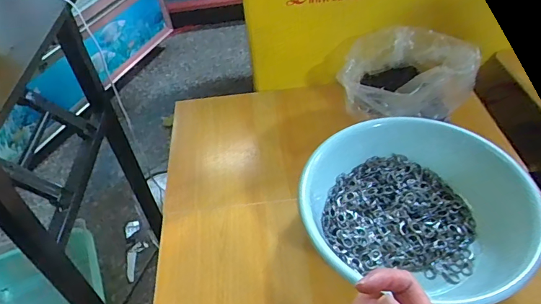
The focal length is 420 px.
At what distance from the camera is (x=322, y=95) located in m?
0.836

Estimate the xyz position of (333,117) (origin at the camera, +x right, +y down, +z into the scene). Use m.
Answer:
(0.123, -0.067, 0.830)

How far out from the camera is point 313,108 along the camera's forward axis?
84.2 centimetres

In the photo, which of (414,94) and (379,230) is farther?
(414,94)

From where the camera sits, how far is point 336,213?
2.093ft

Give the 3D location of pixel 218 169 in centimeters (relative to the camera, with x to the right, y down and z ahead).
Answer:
(-9.2, 3.1, 74.8)

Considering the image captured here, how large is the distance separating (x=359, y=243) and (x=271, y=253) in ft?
0.417

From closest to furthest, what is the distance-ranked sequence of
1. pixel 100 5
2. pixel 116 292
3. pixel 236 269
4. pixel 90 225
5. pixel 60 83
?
pixel 236 269 < pixel 116 292 < pixel 90 225 < pixel 60 83 < pixel 100 5

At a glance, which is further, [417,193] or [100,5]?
[100,5]

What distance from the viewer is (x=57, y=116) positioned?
75.2 centimetres

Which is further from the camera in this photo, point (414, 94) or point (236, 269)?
point (414, 94)

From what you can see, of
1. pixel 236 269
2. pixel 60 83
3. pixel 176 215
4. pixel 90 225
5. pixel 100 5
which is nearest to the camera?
pixel 236 269

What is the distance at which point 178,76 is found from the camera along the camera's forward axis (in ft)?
6.211

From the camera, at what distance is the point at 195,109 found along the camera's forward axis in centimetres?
85.4

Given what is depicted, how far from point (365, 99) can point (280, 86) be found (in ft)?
0.604

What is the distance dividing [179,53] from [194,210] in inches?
59.61

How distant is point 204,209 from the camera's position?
0.689 metres

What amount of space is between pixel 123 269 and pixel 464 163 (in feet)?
3.084

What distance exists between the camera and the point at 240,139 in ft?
2.626

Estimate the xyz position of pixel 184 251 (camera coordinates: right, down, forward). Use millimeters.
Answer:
(-128, 149, 632)

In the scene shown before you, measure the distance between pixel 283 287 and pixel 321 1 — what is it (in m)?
0.507

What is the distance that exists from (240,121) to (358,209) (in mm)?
313

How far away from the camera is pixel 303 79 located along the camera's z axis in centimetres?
84.8
